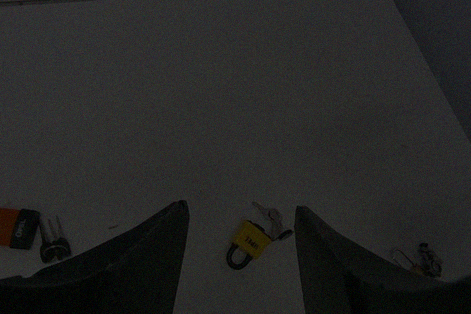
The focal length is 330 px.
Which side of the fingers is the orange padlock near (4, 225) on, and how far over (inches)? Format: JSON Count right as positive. {"right_in": -10.9}
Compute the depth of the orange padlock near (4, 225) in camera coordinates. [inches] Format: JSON {"value_in": 14.7}
